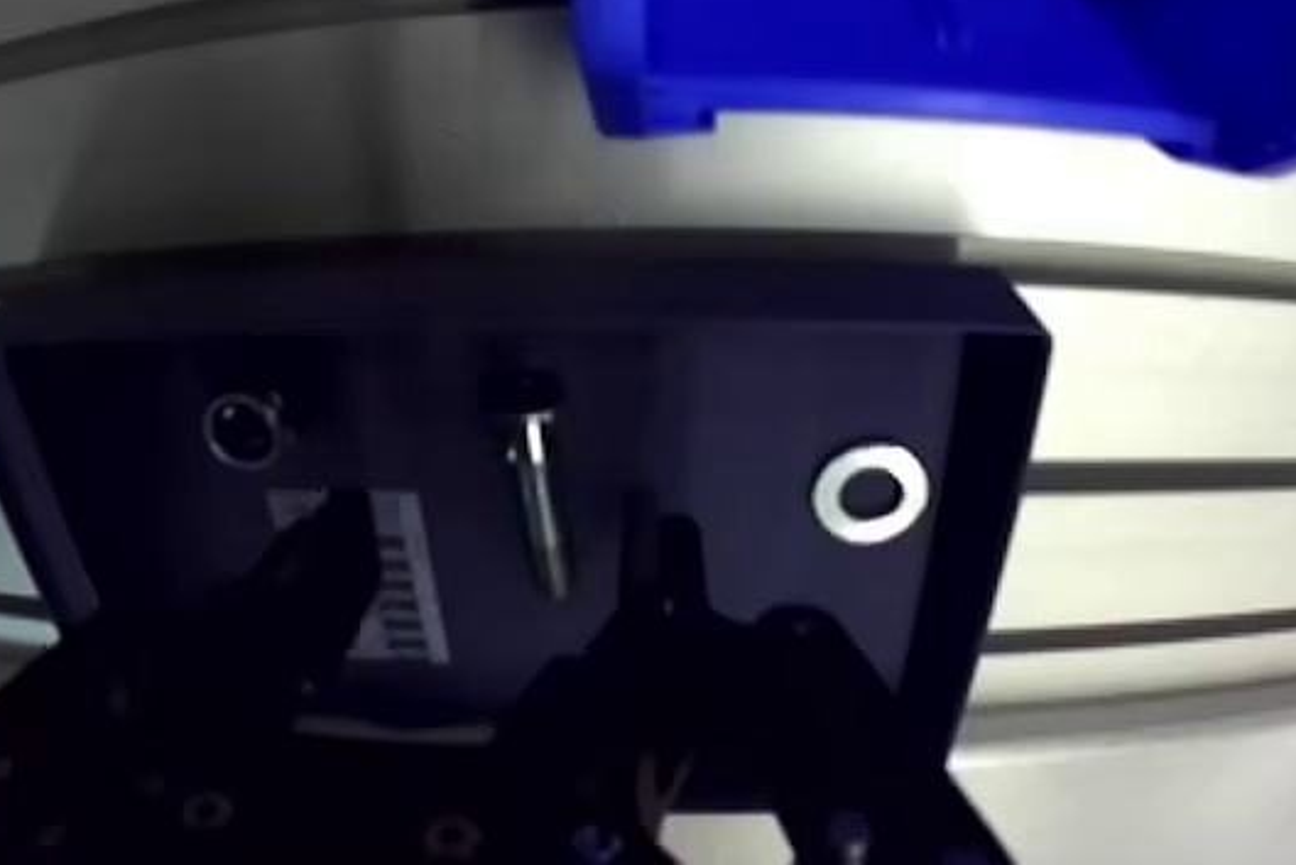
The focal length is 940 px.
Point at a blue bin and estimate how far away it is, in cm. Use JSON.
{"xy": [1260, 55], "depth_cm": 10.6}
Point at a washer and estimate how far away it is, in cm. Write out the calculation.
Location: (875, 457)
Endpoints: (812, 494), (927, 494)
Size in the image = 927 - 812 = 115 px
Actual size ~ 2.4 cm
Depth = focal length * actual size / size in the image = 940 * 2.4 / 115 = 19.6 cm
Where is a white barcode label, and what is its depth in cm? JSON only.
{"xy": [403, 626], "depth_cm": 21.0}
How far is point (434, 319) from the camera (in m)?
0.145
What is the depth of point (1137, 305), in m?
0.174
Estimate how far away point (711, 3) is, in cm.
13.1
